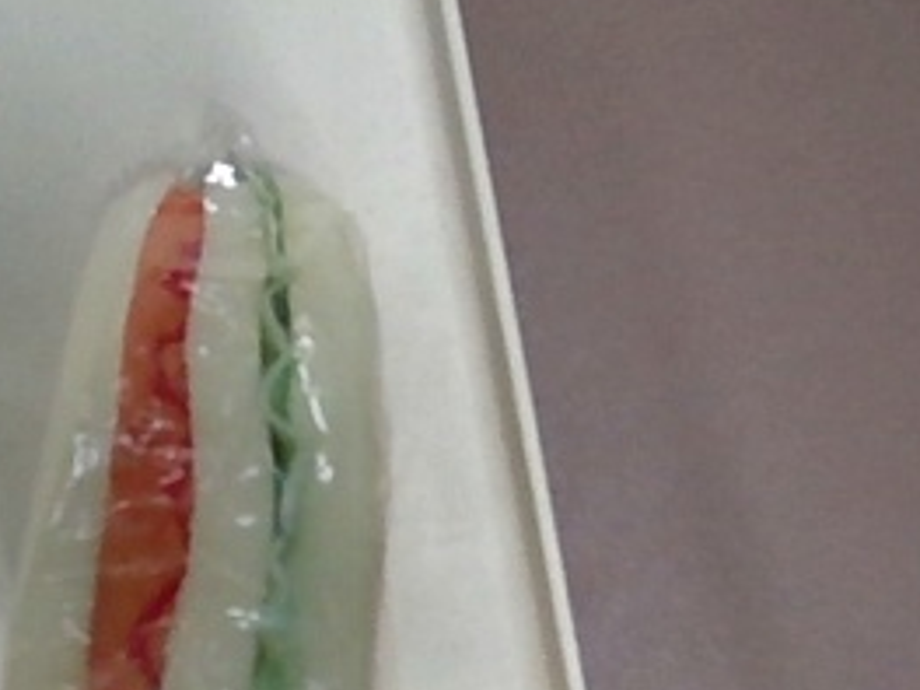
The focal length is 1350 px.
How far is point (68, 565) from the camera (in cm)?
19.7
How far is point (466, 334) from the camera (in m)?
0.268
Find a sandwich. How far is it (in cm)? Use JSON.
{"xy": [208, 628], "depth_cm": 18.4}
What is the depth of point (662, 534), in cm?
27.2
